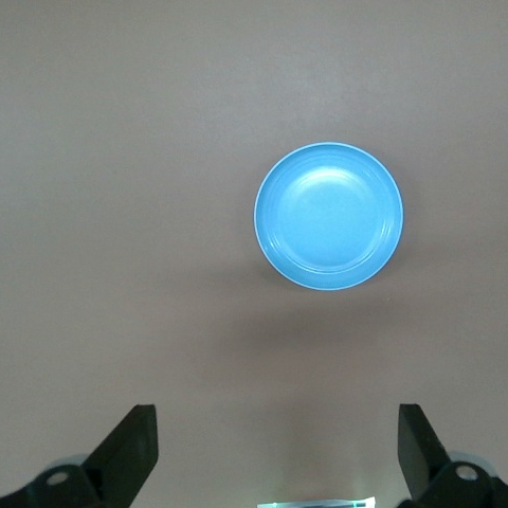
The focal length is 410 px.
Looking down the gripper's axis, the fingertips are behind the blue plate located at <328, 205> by 16.0 in.
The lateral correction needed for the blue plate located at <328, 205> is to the right.
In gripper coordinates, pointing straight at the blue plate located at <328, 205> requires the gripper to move up.
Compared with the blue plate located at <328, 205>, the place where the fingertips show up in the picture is lower.
